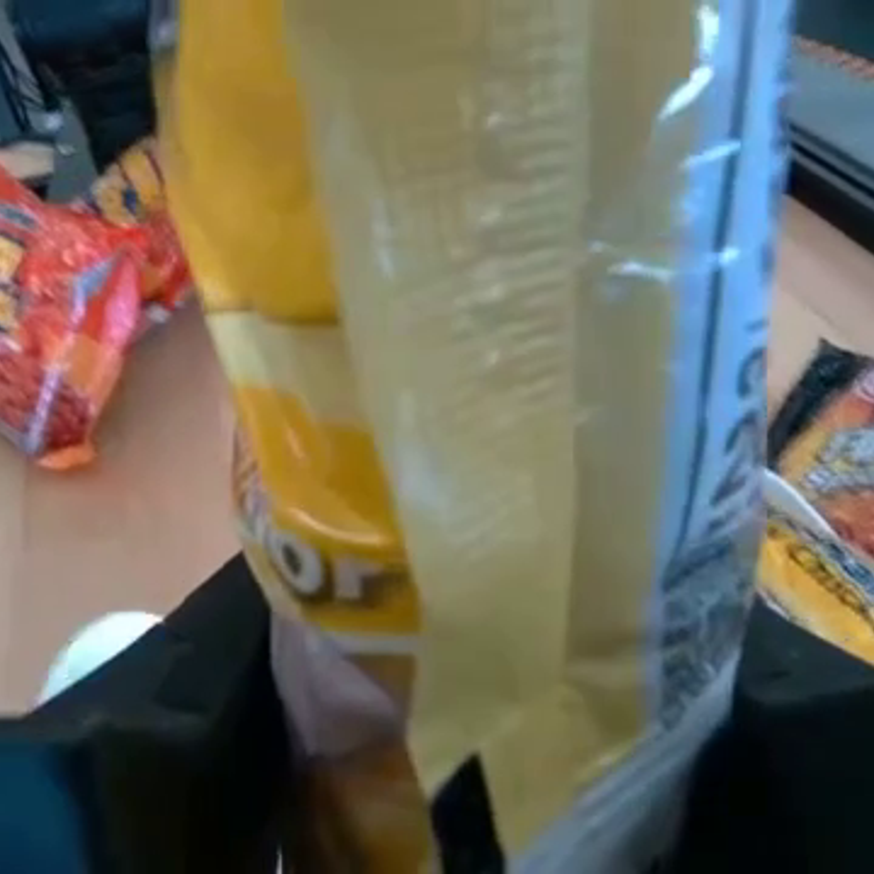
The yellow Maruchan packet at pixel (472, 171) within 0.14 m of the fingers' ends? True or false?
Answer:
True.
